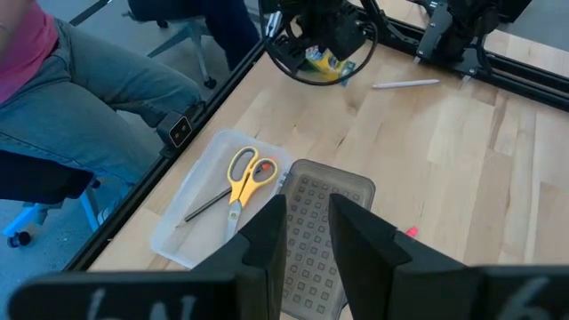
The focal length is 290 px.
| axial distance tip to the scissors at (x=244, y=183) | 13 inches |
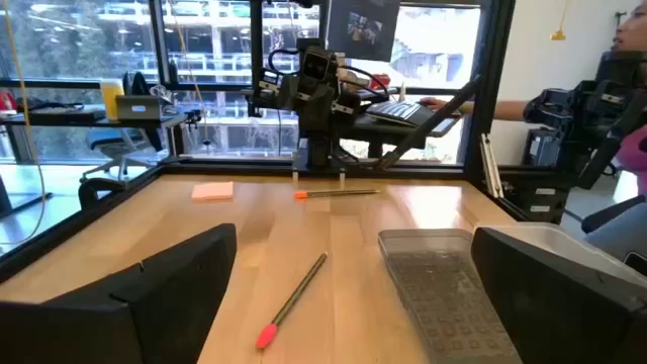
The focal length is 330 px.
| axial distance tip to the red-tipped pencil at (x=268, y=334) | 6 inches |
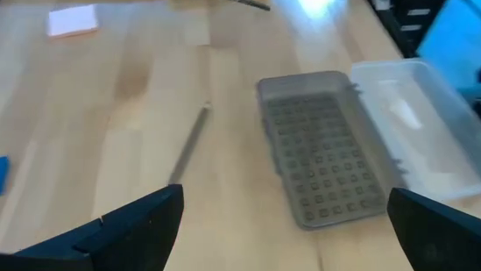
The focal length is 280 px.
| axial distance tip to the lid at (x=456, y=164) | 10 inches |
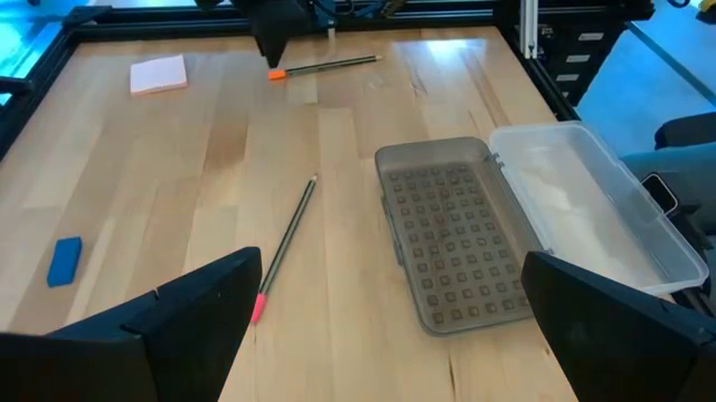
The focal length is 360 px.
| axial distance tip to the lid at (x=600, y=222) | 11 inches |
